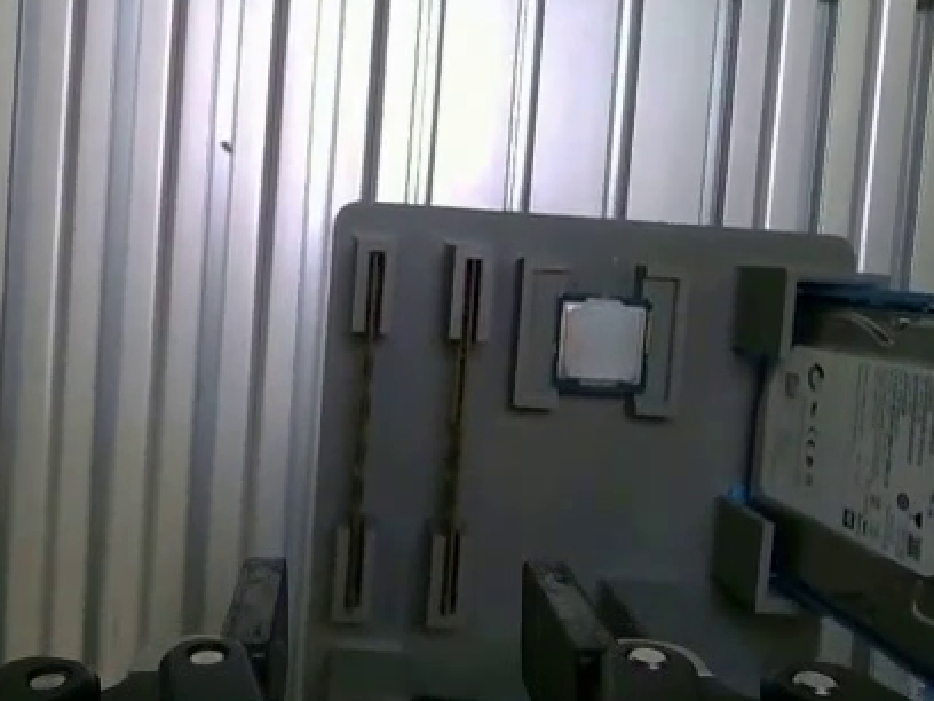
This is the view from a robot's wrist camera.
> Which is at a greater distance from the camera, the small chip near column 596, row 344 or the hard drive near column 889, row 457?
The small chip.
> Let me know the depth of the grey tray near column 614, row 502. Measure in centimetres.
35.8 centimetres.
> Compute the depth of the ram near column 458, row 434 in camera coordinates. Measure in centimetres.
35.2 centimetres.
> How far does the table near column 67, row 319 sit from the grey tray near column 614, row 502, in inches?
9.0 inches.
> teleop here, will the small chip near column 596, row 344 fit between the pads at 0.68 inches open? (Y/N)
N.
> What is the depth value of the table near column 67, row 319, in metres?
0.361 metres.
